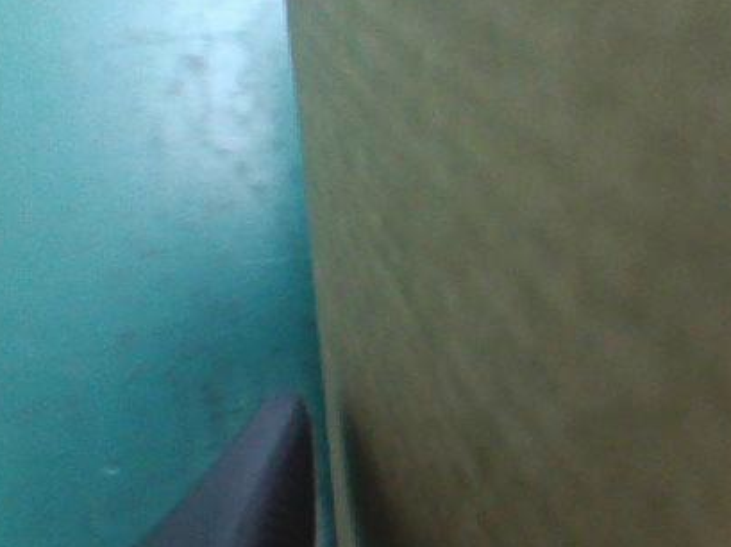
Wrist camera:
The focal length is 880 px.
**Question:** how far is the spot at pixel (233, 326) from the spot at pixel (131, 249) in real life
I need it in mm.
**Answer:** About 29 mm

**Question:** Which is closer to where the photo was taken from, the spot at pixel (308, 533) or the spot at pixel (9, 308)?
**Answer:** The spot at pixel (308, 533)

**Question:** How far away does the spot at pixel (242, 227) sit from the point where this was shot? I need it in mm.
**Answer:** About 202 mm

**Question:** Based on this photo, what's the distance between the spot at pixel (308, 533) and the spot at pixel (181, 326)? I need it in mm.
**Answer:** About 100 mm

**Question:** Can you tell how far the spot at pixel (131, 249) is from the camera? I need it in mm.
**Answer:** About 200 mm

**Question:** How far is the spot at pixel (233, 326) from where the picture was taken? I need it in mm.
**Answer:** About 205 mm

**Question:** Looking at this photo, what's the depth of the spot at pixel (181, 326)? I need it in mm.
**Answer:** About 204 mm

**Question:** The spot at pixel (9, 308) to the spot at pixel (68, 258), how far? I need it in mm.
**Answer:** About 17 mm

